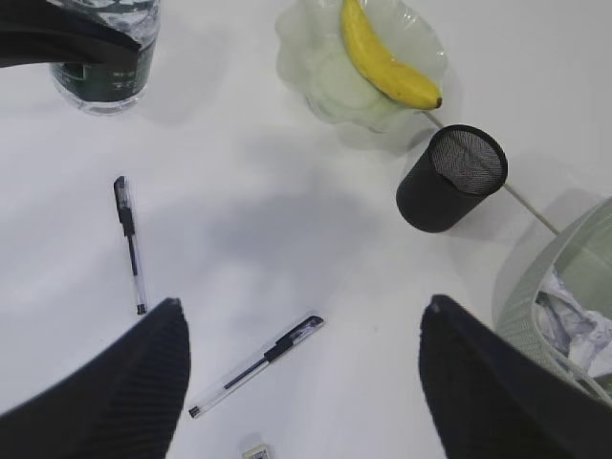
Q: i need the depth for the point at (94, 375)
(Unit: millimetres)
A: Looks like 81 millimetres.
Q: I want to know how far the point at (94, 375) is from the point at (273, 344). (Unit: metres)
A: Looks like 0.401 metres.
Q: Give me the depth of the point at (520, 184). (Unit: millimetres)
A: 598 millimetres, roughly.
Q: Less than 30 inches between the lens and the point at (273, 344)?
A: Yes.
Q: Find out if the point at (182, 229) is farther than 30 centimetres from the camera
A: Yes.
